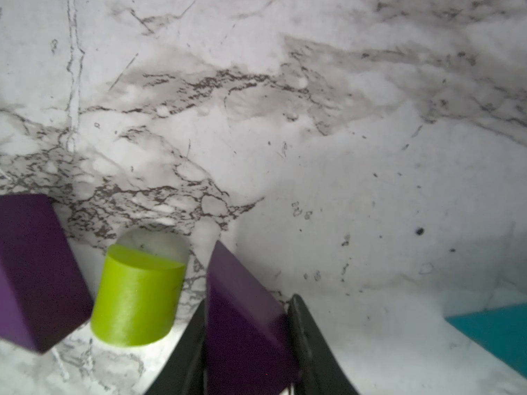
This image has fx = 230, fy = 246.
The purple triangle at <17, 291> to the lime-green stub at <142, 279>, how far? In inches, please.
1.6 inches
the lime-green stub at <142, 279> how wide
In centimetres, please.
3.2 centimetres
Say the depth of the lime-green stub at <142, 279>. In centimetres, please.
9.2 centimetres
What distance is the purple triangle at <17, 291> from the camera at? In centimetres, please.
8.3 centimetres
